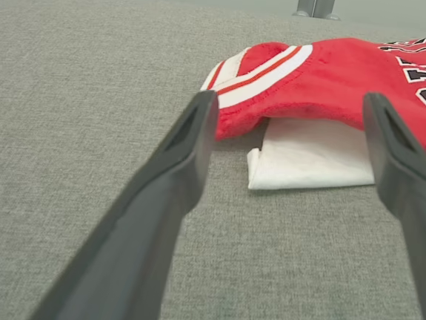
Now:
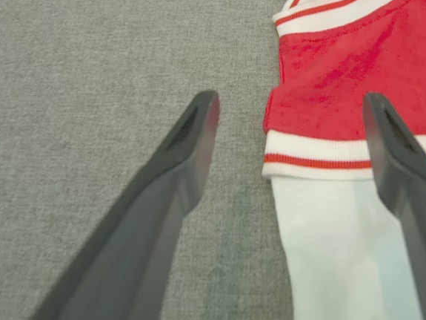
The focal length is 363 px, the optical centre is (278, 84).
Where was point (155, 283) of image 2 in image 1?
on the gripper
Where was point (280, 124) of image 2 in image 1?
hidden
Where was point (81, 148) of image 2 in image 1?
out of view
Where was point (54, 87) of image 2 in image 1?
out of view
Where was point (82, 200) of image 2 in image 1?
out of view
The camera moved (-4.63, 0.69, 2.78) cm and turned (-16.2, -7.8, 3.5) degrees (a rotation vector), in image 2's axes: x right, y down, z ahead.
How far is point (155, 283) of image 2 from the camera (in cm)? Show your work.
In image 1: it moves with the camera, so can't triangulate
Depth by eye ≈ 6.8 cm
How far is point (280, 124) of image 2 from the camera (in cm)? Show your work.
In image 1: hidden, so can't triangulate
Depth by eye ≈ 15.2 cm
